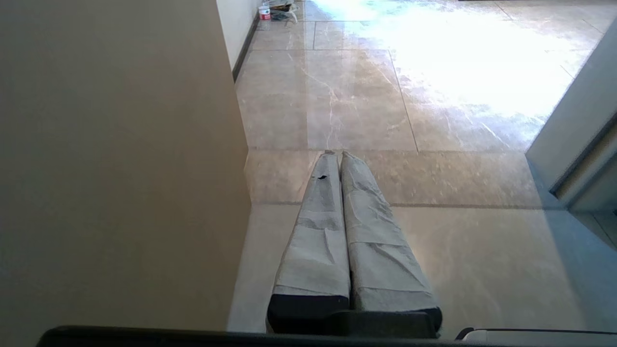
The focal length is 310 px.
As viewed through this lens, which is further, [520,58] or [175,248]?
[520,58]

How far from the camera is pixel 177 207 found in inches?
19.24

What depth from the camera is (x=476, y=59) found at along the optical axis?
160.5cm

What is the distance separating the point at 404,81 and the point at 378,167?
0.601 meters

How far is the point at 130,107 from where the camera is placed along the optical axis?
1.213 ft

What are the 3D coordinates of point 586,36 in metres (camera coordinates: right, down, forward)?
(1.568, -0.798, 1.765)

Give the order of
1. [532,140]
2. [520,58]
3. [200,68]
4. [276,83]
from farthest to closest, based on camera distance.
[520,58] → [276,83] → [532,140] → [200,68]

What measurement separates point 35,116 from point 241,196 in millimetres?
610

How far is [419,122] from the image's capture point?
4.077 ft

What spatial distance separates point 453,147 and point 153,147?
1030 mm

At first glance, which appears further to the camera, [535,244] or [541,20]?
[541,20]

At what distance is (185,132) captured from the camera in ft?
1.712

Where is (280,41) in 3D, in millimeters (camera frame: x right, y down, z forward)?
(-162, -777, 1789)

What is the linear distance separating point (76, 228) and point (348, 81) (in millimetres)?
1344

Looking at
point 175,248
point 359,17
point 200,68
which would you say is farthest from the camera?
point 359,17

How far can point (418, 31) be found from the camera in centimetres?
184.5

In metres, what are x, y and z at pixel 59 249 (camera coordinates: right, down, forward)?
(-0.217, 0.063, 0.271)

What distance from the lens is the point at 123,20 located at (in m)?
0.357

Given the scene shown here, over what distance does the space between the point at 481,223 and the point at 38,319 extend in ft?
3.195

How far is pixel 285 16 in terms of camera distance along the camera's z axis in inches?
78.47

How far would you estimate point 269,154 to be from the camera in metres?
1.131

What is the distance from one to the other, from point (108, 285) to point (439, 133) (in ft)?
3.781

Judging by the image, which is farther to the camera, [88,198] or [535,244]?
[535,244]
